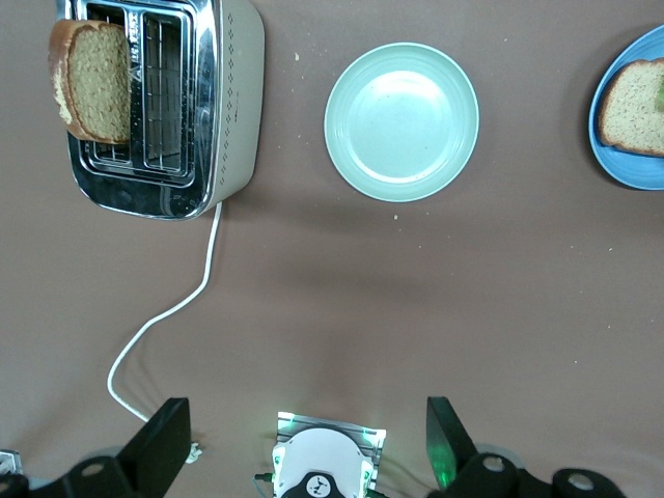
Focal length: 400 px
Operator: Output the position of the toaster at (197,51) relative to the camera: x, y, z in cm, axes x right, y down, z forward.
Robot: -12.5, -18.3, 36.2
Operator: How is the slice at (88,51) positioned relative to the camera? Give its x, y, z in cm, where the axes are x right, y down, z forward.
Robot: -21.4, -17.5, 34.5
